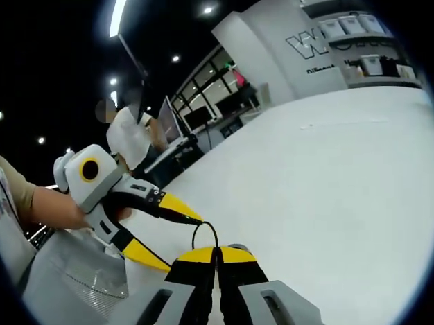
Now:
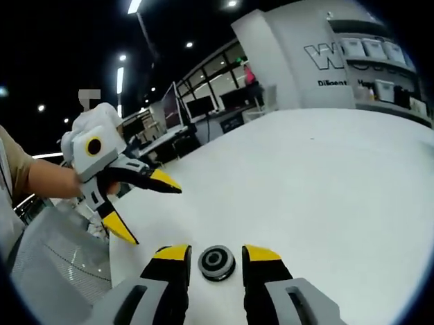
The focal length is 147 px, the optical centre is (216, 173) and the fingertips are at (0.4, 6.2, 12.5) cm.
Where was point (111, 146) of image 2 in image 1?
[110, 167]
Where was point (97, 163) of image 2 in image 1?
[97, 189]
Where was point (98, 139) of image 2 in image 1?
[94, 160]
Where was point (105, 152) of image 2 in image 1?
[104, 174]
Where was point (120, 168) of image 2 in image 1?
[124, 192]
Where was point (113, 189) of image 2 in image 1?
[123, 214]
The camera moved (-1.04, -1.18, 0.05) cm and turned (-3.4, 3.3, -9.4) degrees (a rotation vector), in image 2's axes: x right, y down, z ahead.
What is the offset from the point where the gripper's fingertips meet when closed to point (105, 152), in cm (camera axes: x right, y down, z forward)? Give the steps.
Same point in image 1: (104, 174)
Lens distortion: too large to triangulate
Estimated depth ~ 17.1 cm
Right of the camera ~ -16.5 cm
Down from the camera ~ -3.1 cm
From the fingertips = (right, down, depth) - fingertips = (-16.5, -3.1, 17.1) - (0.4, 6.2, 12.5) = (-16.9, -9.3, 4.6) cm
Between the fingers? no
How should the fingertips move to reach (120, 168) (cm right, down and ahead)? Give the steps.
Same point in image 1: (124, 192)
Lens distortion: too large to triangulate
Estimated depth ~ 18.9 cm
Right of the camera ~ -14.7 cm
Down from the camera ~ -0.8 cm
From the fingertips = (right, down, depth) - fingertips = (-14.7, -0.8, 18.9) - (0.4, 6.2, 12.5) = (-15.1, -7.0, 6.4) cm
Between the fingers? no
